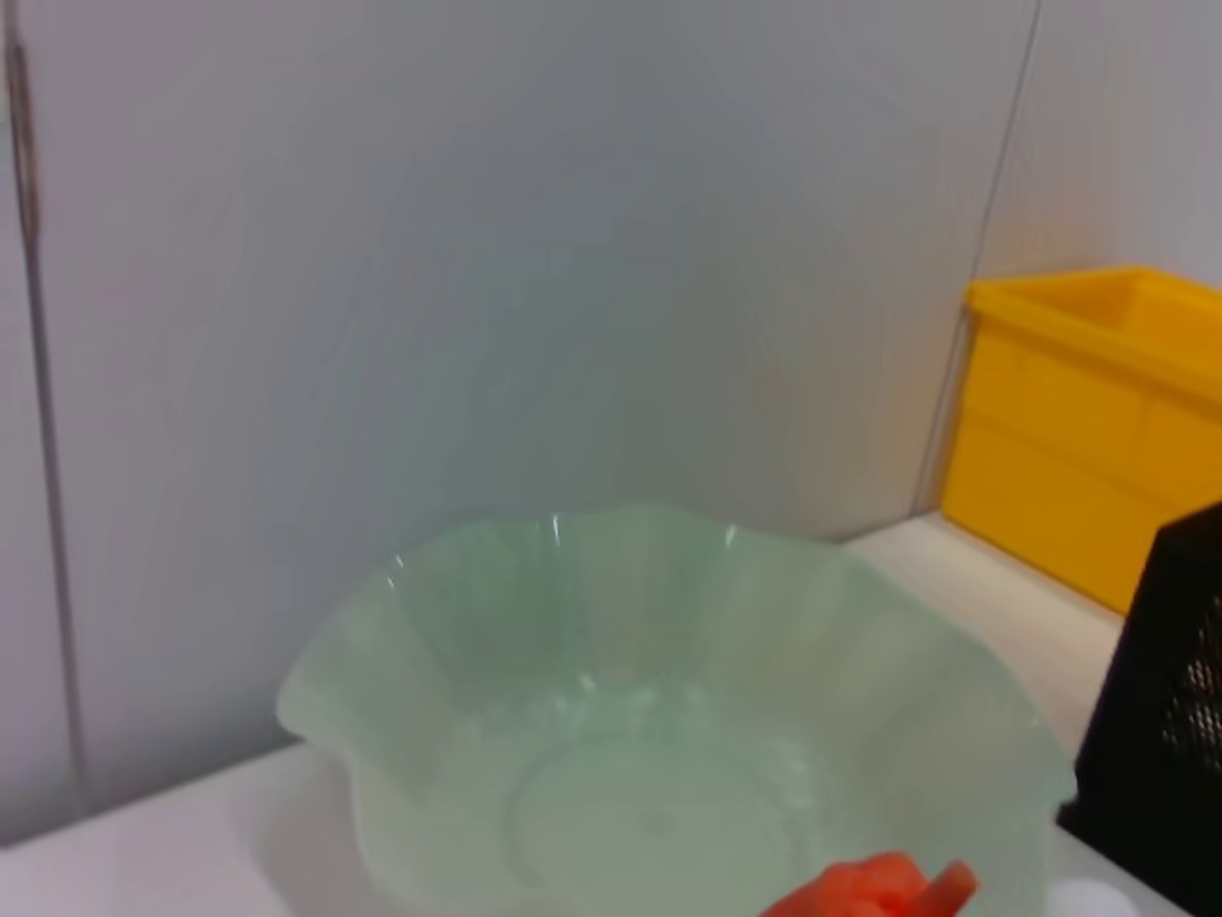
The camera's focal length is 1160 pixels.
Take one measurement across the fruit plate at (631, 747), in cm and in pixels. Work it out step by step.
Actual span ≈ 21.5 cm
Edges: (277, 712), (1037, 712)
Span in the image = 1037 − 277 = 760 px
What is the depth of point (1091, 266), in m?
0.599
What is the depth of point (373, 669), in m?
0.357
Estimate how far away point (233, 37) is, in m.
0.295
